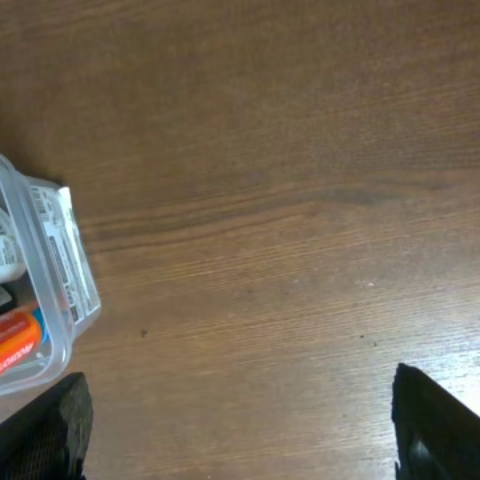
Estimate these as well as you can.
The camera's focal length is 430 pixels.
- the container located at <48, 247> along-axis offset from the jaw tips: 6.2 inches
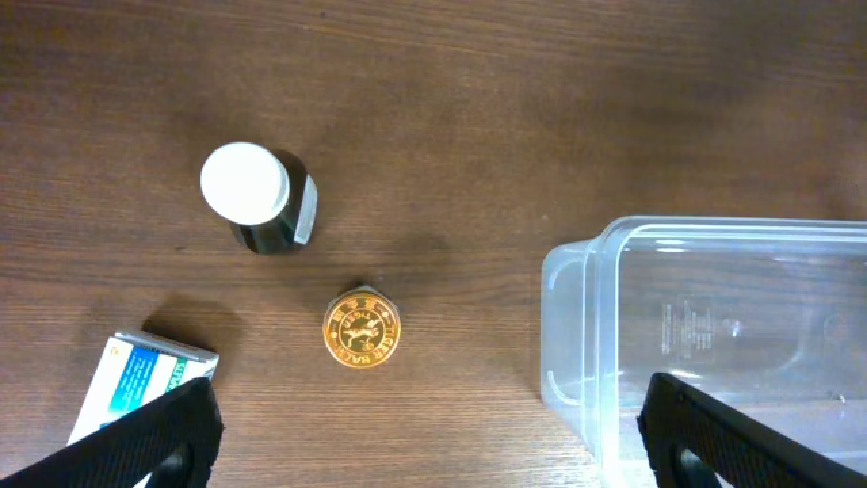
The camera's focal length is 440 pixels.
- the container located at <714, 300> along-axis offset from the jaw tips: 7.8 inches
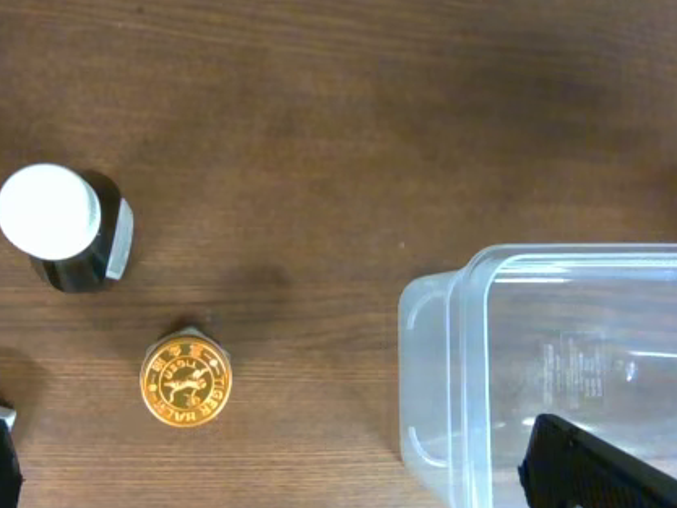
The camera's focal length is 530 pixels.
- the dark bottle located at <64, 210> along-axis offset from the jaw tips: 3.5 inches
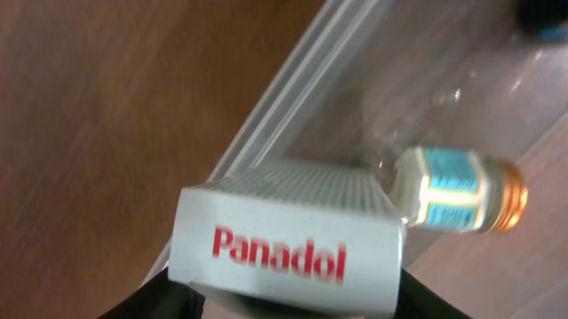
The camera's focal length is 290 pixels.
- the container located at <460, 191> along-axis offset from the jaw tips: 1.8 inches
